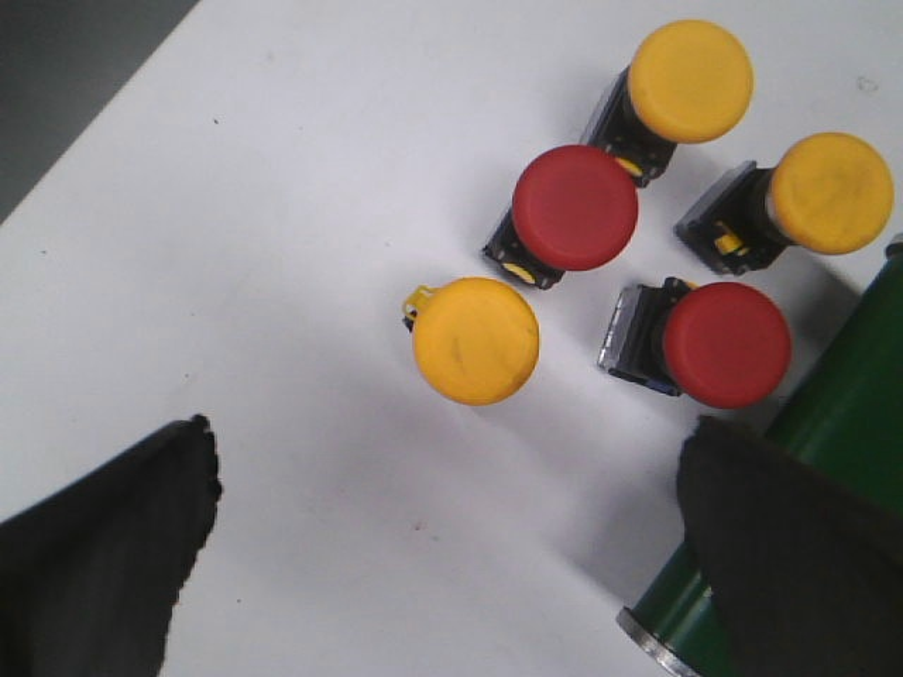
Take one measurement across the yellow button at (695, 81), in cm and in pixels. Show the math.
Physical size ≈ 3.8 cm
Edges: (628, 81), (752, 81)
Apparent size = 752 − 628 = 124 px
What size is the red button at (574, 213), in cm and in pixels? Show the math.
Physical size ≈ 3.7 cm
Edges: (574, 145), (574, 270)
Apparent size = 270 − 145 = 125 px
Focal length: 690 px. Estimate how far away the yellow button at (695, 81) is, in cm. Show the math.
Distance = focal length × physical size ÷ apparent size = 690 × 3.8 ÷ 124 = 21.1 cm
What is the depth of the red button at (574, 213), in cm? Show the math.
Distance = focal length × physical size ÷ apparent size = 690 × 3.7 ÷ 125 = 20.4 cm
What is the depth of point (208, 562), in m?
0.267
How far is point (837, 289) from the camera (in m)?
0.288
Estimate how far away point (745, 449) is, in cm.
9.1
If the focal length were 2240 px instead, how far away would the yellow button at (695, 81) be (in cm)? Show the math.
Distance = focal length × physical size ÷ apparent size = 2240 × 3.8 ÷ 124 = 68.6 cm
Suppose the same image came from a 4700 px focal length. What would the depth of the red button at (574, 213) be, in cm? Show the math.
Distance = focal length × physical size ÷ apparent size = 4700 × 3.7 ÷ 125 = 139.1 cm
